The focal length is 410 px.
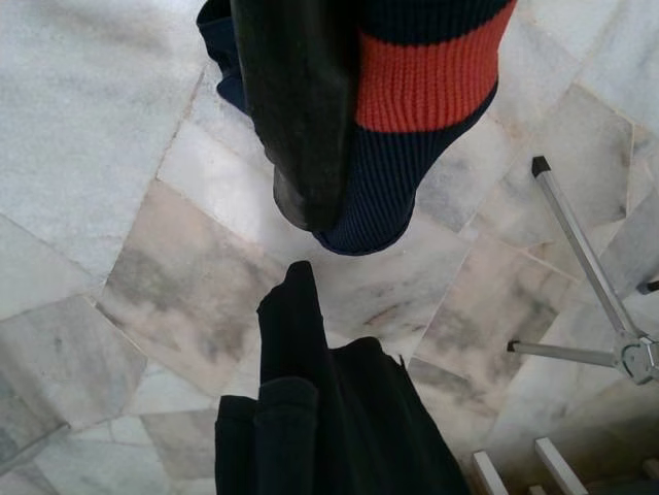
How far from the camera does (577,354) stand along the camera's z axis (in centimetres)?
73.9

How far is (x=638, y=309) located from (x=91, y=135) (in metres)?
1.171

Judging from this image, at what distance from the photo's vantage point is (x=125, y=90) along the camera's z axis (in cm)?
61.2

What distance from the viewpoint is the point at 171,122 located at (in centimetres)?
64.0

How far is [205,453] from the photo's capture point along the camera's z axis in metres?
0.980

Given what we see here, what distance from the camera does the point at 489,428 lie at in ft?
3.453

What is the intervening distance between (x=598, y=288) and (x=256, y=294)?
59.0cm

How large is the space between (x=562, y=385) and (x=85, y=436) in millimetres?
1135

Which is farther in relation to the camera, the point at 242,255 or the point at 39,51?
the point at 242,255

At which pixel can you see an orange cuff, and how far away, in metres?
(428, 72), 0.070 metres

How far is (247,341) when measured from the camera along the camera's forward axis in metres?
0.839

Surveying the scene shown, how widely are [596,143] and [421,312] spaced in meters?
0.456

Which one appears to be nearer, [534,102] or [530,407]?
[534,102]

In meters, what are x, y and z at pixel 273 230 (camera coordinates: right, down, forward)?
(-0.102, -0.037, 0.740)

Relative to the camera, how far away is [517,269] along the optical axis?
0.847 m

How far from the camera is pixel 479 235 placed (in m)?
0.800

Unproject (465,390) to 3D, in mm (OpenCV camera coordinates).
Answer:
(326, 335, 979)

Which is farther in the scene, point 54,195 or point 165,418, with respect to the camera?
point 165,418
